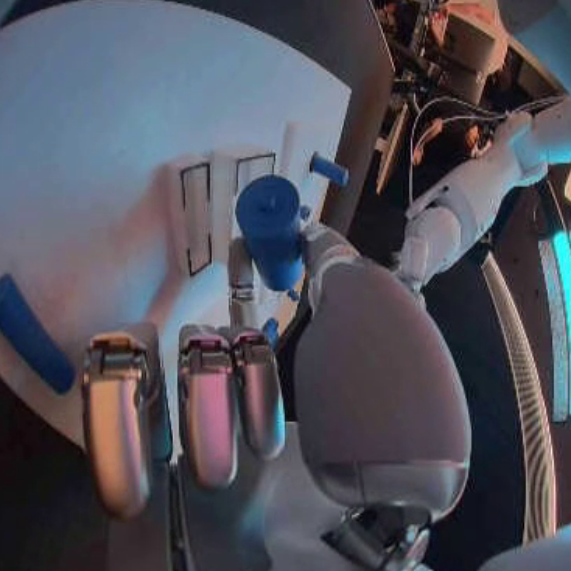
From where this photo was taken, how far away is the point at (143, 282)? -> 10.4 cm
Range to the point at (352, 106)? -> 27.4 cm
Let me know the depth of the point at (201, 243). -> 12.0 cm
